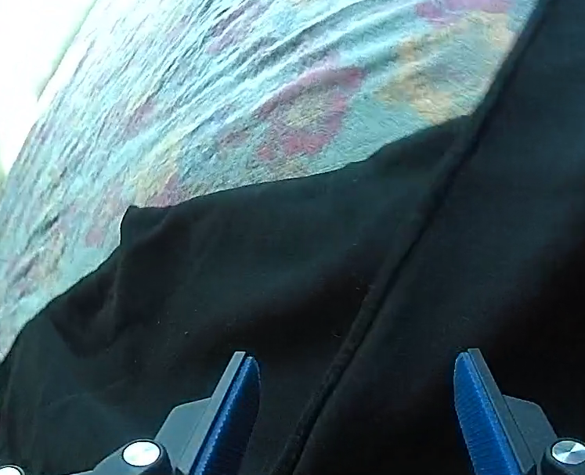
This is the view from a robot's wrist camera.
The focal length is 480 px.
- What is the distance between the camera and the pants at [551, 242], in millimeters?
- 135 mm.
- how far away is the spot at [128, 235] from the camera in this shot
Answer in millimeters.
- 329 mm.
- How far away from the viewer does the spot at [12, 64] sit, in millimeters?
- 1234 mm.
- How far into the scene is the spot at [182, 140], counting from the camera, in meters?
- 0.407 m.
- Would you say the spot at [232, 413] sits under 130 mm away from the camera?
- Yes.
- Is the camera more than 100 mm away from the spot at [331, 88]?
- Yes.
